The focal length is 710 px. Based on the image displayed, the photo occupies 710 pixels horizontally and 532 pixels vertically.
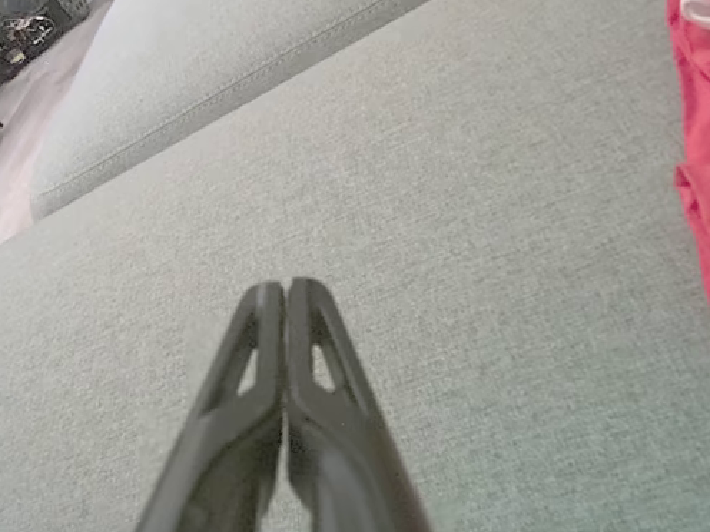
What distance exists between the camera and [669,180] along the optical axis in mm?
240

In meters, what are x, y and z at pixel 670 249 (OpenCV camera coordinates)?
(0.094, -0.005, 0.223)

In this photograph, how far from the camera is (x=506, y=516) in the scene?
0.195 meters

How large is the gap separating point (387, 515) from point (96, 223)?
1.386 feet

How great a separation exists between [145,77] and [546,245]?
56.9cm

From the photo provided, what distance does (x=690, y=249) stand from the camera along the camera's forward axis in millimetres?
220

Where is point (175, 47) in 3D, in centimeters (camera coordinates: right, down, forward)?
(-18.6, -22.6, 70.8)

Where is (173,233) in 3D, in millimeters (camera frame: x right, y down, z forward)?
(-98, -17, 371)

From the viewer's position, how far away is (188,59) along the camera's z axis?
0.682m

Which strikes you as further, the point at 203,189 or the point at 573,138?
the point at 203,189

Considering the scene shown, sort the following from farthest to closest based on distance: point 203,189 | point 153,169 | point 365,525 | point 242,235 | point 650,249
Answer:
point 153,169, point 203,189, point 242,235, point 650,249, point 365,525

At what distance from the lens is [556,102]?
0.293m

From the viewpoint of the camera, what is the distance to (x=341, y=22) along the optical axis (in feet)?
2.027

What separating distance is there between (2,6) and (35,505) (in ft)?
11.377

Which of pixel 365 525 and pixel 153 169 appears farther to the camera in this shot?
pixel 153 169

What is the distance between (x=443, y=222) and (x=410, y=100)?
100 millimetres

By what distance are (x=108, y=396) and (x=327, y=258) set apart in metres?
0.115

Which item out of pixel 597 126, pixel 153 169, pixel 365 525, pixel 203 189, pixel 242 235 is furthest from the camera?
pixel 153 169

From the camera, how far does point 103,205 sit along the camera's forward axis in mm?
471

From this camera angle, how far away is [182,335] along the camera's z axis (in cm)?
30.5

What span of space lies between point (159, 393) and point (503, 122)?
182 millimetres

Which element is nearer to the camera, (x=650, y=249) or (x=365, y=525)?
(x=365, y=525)

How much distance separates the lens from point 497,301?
0.786 ft
